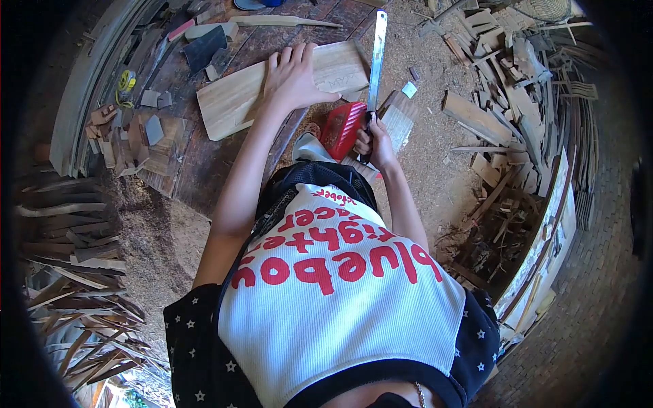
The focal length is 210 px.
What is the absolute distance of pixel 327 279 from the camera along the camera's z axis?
172 mm

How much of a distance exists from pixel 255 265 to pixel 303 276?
43 mm

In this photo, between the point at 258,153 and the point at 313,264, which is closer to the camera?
the point at 313,264

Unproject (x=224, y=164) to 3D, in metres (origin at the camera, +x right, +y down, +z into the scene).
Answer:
(-0.196, -0.080, 0.347)

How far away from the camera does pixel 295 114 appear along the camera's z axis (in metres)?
0.349

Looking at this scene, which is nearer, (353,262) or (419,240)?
(353,262)

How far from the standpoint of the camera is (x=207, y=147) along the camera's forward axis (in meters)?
0.333

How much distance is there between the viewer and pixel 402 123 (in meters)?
0.703

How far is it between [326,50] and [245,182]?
269 millimetres

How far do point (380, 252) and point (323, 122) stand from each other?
117.8 centimetres

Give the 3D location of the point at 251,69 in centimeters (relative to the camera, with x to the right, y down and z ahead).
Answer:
(-13.3, -23.4, 27.9)

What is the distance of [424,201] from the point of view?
1.405 m

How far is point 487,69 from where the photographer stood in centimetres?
114.9

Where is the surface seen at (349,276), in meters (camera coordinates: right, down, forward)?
(0.017, 0.061, 0.176)

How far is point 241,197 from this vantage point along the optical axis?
27.6 centimetres

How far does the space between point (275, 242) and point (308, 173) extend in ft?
0.651

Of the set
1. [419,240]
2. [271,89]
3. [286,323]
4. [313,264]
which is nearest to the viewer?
[286,323]

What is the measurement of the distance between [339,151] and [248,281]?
28.07 inches

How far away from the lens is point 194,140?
1.064 feet

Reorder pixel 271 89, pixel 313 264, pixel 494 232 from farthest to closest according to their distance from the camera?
pixel 494 232, pixel 271 89, pixel 313 264

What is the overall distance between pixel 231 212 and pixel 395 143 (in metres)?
0.636

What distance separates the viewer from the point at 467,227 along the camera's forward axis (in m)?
1.503
